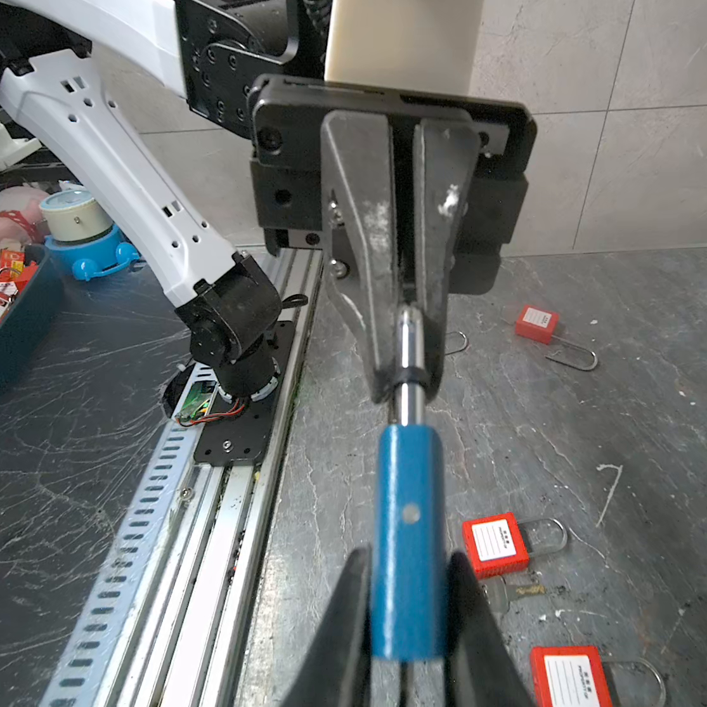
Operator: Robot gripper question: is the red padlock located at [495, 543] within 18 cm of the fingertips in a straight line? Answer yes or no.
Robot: no
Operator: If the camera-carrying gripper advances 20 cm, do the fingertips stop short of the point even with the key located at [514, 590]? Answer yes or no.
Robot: no
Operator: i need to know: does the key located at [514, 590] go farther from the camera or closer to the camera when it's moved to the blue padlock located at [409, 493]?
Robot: closer
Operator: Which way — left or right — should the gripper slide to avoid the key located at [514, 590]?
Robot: left
